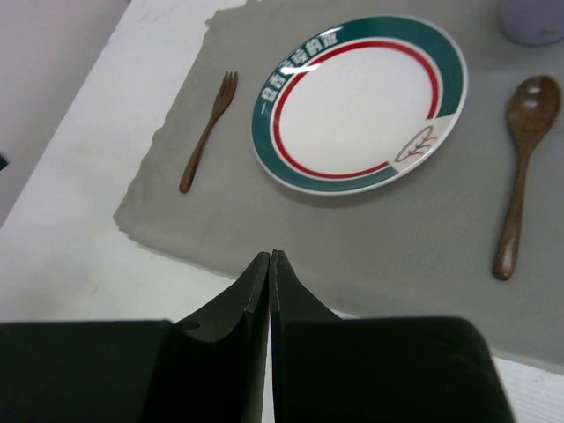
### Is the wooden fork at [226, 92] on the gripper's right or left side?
Left

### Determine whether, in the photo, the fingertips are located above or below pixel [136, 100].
Below

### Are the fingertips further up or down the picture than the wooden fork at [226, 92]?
Down

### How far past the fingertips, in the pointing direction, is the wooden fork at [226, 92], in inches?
11.9 in

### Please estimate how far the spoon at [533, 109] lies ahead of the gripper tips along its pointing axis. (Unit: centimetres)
14.3 cm

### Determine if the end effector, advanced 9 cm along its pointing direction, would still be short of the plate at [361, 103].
Yes

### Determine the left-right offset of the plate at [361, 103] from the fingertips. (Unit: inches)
Right 3.2 in

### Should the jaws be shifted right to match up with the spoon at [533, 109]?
Yes

